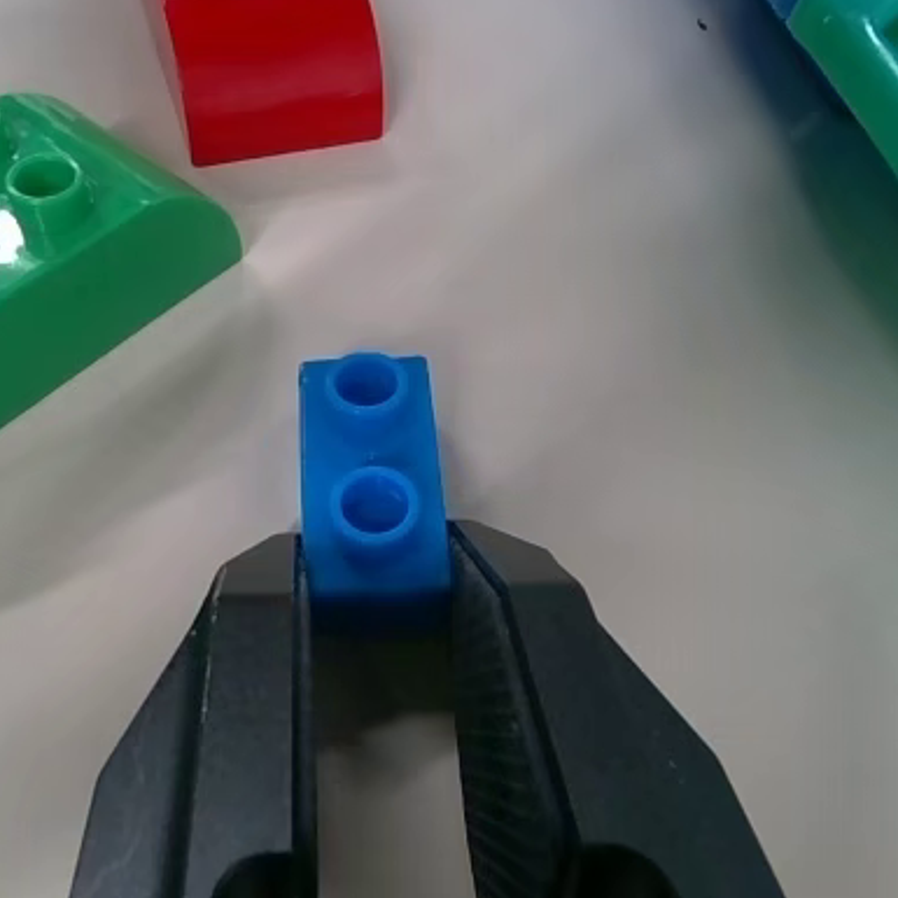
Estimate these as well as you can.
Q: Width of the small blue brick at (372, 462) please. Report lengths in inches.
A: Close to 0.6 inches.
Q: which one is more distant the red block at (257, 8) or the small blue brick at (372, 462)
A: The red block, I'd say.
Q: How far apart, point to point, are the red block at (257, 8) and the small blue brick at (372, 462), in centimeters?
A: It's about 7.6 centimeters.
